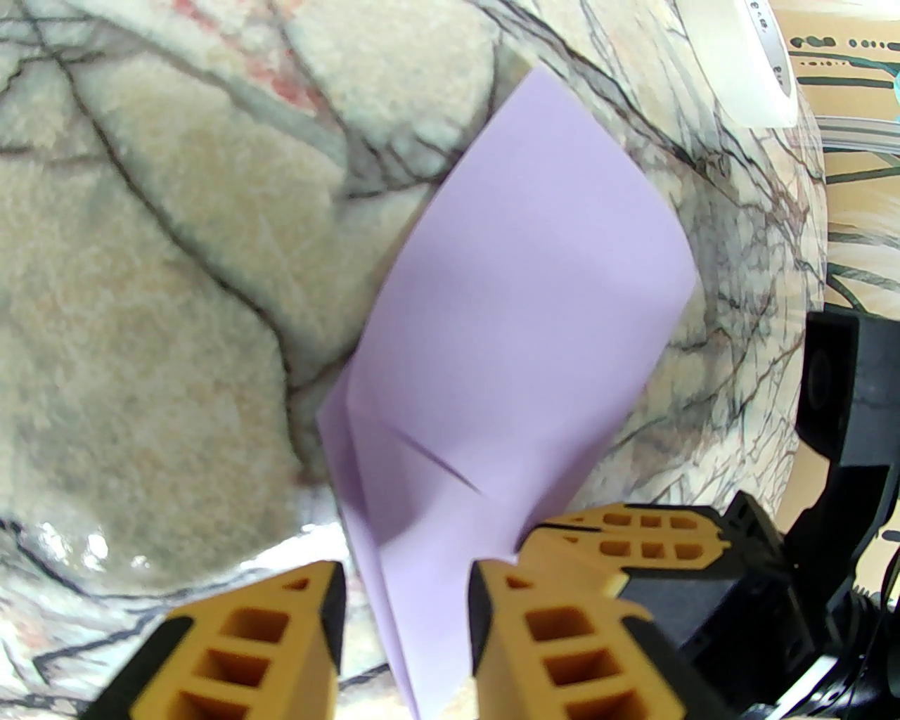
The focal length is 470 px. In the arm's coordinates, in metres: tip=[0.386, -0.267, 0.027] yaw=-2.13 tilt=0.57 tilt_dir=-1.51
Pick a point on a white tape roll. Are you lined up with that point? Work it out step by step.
White tape roll: at (735, 39)
Where the gripper would land: (348, 525)
Gap right in the picture ≈ 0.171 m
Gap up in the picture ≈ 0.181 m
Picture right, in the arm's axes = (cos(yaw), sin(yaw)) = (cos(-2.13), sin(-2.13)) = (-0.531, -0.848)
Picture up, in the arm's axes = (-sin(yaw), cos(yaw)) = (0.848, -0.531)
Move = gap right × picture right + gap up × picture up = 0.171 × (-0.531, -0.848) + 0.181 × (0.848, -0.531) = (0.063, -0.241) m
Target = tip + move = (0.386, -0.267) + (0.063, -0.241) = (0.449, -0.508) m
Distance to move = √(0.063² + (-0.241)²) = 0.249 m
Lined up (within 0.02 m)? 0.249 ≥ 0.02, so no
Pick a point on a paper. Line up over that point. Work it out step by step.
Paper: at (529, 306)
Where the gripper would land: (348, 525)
Gap right in the picture ≈ 0.052 m
Gap up in the picture ≈ 0.051 m
Picture right, in the arm's axes = (cos(yaw), sin(yaw)) = (cos(-2.13), sin(-2.13)) = (-0.531, -0.848)
Picture up, in the arm's axes = (-sin(yaw), cos(yaw)) = (0.848, -0.531)
Move = gap right × picture right + gap up × picture up = 0.052 × (-0.531, -0.848) + 0.051 × (0.848, -0.531) = (0.016, -0.071) m
Target = tip + move = (0.386, -0.267) + (0.016, -0.071) = (0.402, -0.338) m
Distance to move = √(0.016² + (-0.071)²) = 0.073 m
Already lined up (within 0.02 m)? 0.073 ≥ 0.02, so no
